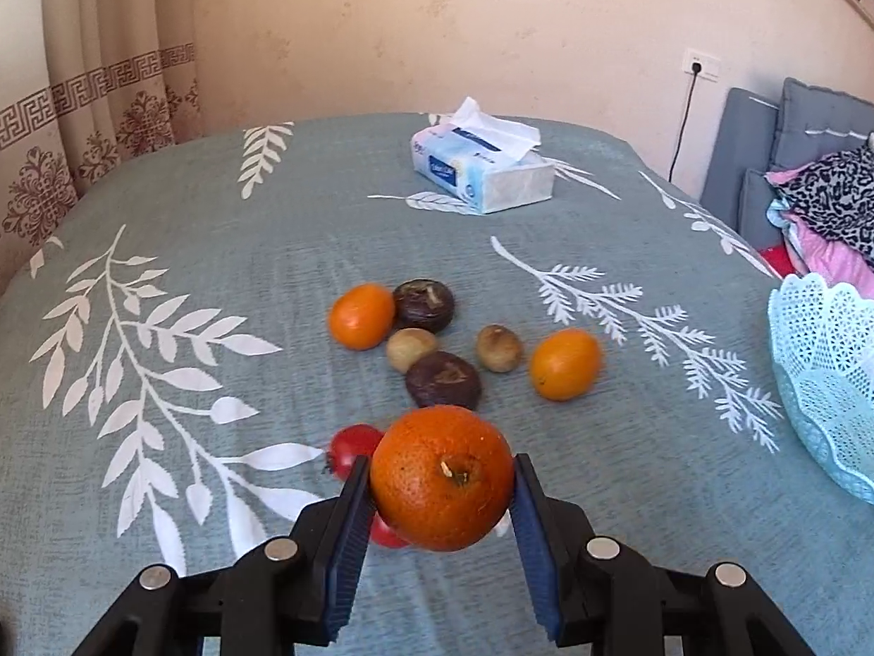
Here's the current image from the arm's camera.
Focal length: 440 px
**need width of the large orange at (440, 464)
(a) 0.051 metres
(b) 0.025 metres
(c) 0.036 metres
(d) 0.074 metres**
(c) 0.036 metres

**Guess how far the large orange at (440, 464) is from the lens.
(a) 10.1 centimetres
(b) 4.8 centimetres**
(a) 10.1 centimetres

